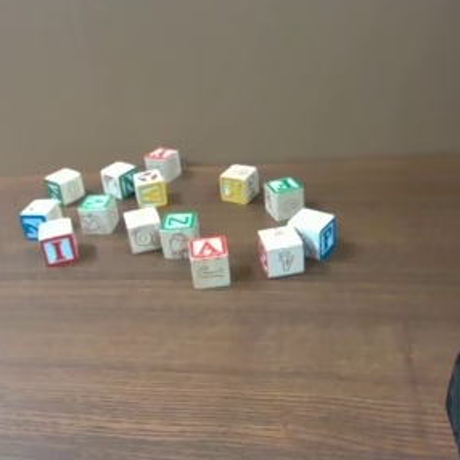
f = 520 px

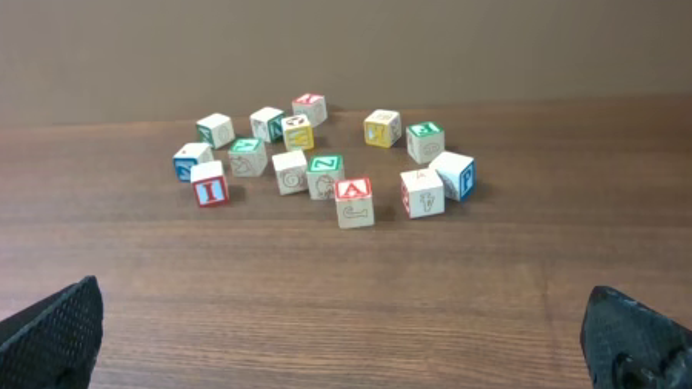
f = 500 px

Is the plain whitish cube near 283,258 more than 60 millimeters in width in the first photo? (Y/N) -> N
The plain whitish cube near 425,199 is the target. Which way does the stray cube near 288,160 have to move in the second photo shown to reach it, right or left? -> Right
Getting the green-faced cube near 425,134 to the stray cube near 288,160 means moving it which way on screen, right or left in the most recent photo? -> Left
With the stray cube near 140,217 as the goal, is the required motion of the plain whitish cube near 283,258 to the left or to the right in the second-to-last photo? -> Left
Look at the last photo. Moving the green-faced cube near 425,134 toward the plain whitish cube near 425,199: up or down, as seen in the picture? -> Down
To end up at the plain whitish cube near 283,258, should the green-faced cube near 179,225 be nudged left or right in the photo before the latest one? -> Right
